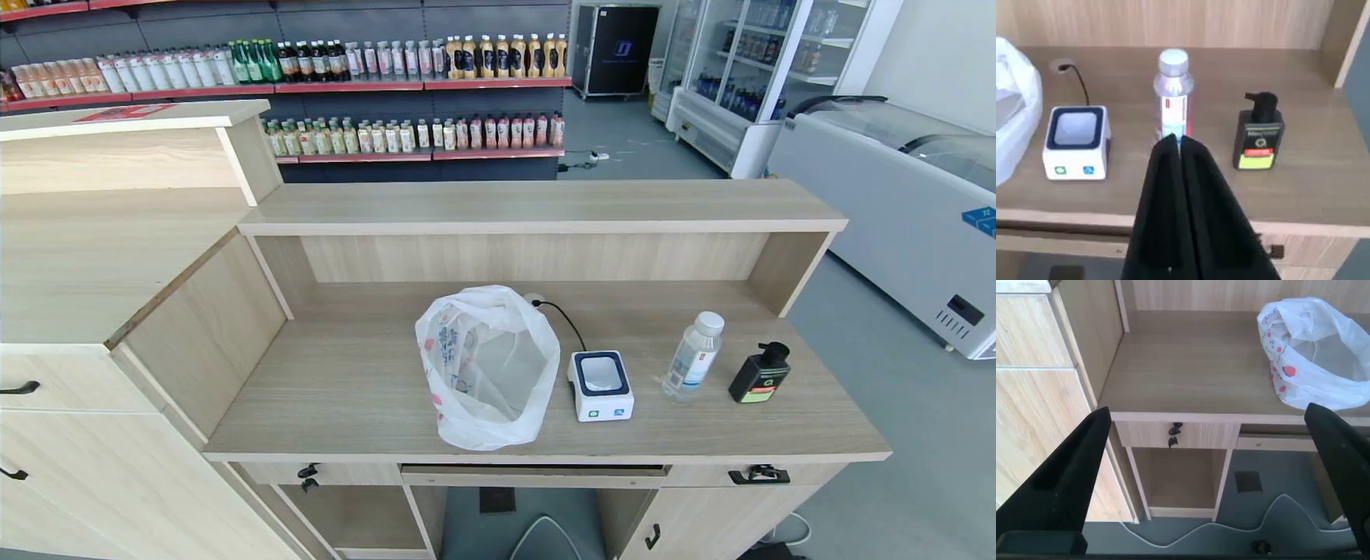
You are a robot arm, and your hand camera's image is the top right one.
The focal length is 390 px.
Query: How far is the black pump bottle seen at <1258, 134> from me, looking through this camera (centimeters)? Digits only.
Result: 57.8
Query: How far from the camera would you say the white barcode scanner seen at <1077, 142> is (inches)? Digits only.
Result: 24.1
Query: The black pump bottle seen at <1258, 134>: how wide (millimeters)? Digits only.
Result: 67
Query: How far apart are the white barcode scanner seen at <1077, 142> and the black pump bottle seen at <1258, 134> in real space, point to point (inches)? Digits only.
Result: 11.0
